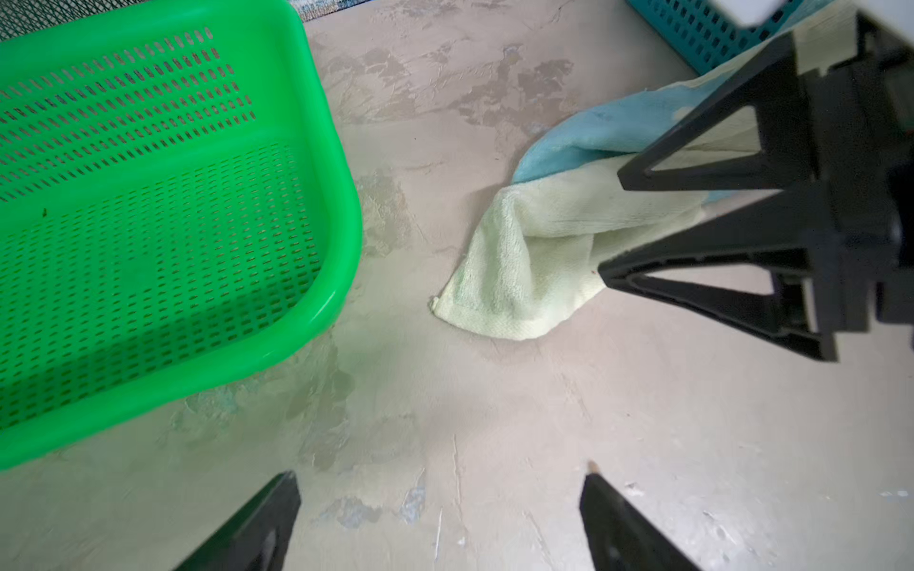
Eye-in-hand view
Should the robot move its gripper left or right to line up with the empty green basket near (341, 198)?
left

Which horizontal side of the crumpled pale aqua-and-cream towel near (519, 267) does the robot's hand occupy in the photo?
left

